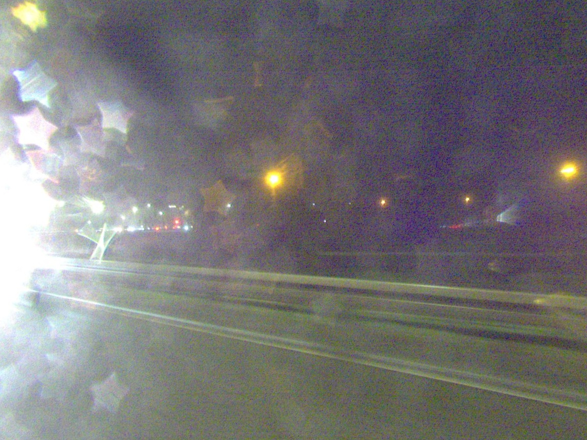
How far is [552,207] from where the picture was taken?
9.16 meters

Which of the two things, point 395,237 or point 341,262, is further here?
point 341,262

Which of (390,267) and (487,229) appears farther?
(487,229)

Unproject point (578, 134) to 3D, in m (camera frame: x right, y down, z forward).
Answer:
(4.67, -1.38, 8.37)

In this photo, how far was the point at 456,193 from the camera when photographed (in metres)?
9.14

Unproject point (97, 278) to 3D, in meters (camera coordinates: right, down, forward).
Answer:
(-4.47, 1.29, 10.79)

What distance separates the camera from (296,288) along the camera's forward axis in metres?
6.66

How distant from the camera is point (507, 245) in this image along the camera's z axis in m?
8.75

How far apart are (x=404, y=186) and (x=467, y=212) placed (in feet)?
8.05

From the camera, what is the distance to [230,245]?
13086mm

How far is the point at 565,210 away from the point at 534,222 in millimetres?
551

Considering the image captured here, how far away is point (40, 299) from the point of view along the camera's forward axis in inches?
412

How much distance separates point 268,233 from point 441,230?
12.9ft

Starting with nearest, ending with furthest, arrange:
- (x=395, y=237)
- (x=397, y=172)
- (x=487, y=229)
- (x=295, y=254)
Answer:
(x=395, y=237) < (x=487, y=229) < (x=397, y=172) < (x=295, y=254)

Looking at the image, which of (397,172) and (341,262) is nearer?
(341,262)

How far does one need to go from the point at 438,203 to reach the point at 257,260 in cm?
477

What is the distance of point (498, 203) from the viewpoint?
8952 millimetres

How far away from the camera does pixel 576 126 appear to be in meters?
8.19

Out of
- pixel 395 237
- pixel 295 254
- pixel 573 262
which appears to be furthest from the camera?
pixel 295 254

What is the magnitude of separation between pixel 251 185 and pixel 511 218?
5.65m

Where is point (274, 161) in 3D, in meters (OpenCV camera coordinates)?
(-0.47, -1.38, 11.83)

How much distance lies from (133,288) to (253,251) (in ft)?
13.3

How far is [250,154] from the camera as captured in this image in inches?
451
